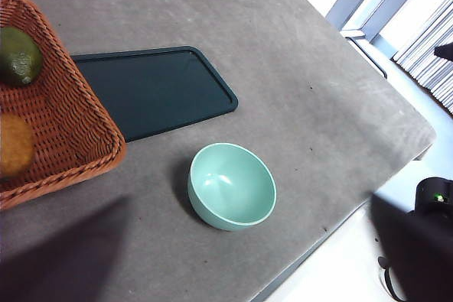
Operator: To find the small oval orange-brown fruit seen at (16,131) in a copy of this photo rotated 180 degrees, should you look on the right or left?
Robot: right
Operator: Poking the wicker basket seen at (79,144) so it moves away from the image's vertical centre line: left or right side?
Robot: right
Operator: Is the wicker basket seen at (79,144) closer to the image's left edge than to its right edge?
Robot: yes
